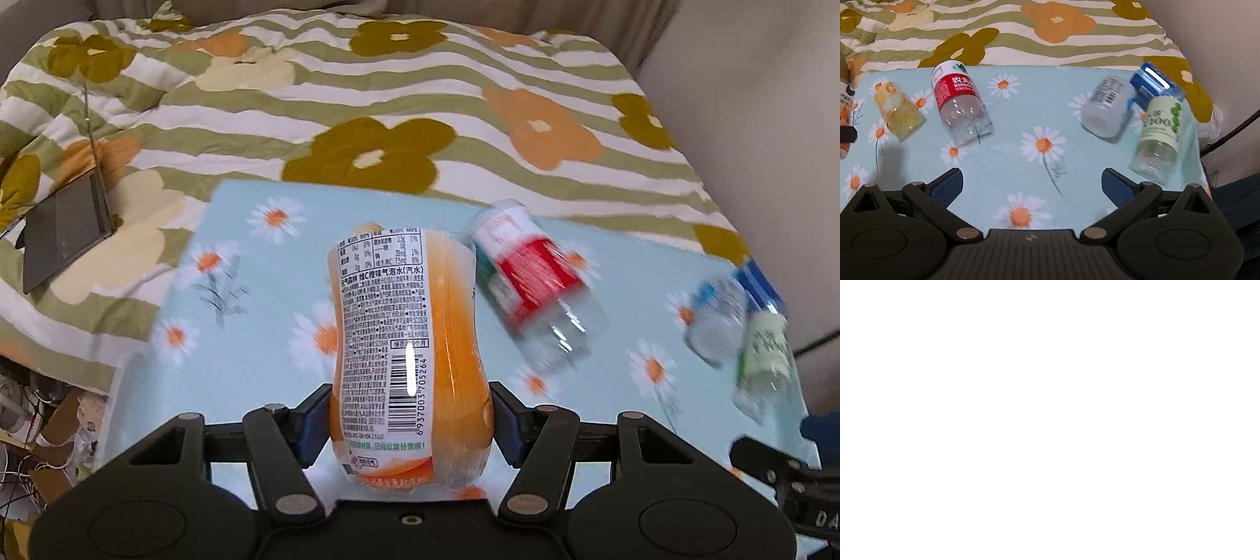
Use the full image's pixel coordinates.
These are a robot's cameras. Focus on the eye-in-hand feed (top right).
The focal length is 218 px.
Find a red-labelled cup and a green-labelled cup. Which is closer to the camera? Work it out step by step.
Red-labelled cup: pixel (958, 103), depth ~ 27.0 cm
Green-labelled cup: pixel (1158, 138), depth ~ 23.0 cm
Comparison: 23.0 < 27.0
Closer to the camera: green-labelled cup
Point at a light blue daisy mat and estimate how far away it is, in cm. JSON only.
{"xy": [1012, 143], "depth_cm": 29.7}
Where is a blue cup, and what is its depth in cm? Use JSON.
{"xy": [1155, 83], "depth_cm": 28.2}
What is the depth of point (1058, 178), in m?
0.268
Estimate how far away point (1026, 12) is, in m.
0.741
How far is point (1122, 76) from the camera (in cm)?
36.6
